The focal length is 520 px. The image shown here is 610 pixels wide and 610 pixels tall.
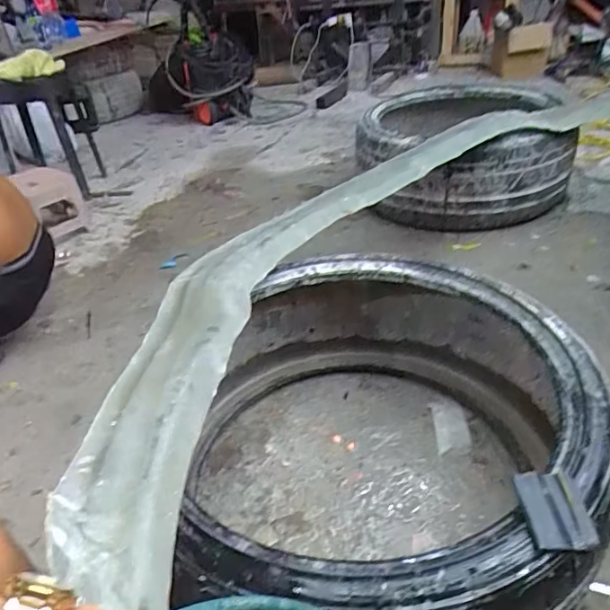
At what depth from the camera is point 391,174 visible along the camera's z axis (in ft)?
3.794

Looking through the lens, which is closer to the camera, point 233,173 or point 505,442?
point 505,442

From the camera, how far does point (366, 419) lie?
0.942 meters

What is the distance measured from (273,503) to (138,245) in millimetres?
1086

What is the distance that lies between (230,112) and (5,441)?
2.125 metres

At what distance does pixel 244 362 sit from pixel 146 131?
210.7 cm

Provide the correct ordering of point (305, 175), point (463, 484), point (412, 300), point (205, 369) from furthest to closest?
point (305, 175) > point (412, 300) > point (463, 484) > point (205, 369)

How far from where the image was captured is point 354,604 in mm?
451

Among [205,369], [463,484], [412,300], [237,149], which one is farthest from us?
[237,149]

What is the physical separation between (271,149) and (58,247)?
115.5cm

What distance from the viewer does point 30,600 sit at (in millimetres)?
249

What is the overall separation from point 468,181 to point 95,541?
1.279m

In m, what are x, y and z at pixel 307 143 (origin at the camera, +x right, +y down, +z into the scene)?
(0.011, -0.743, 2.402)

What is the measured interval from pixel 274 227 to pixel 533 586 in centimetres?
68.8

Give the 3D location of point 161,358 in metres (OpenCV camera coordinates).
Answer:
(-0.186, 0.068, 0.666)

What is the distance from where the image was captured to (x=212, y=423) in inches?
37.05

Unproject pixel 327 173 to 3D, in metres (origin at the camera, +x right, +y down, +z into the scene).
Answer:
(0.084, -0.496, 1.977)

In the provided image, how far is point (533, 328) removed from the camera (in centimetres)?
73.5

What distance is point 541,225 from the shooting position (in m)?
1.500

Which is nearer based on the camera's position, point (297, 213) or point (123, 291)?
point (297, 213)

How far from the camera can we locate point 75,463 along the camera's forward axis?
0.515 metres

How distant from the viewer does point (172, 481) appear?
1.584ft

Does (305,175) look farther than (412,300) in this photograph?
Yes
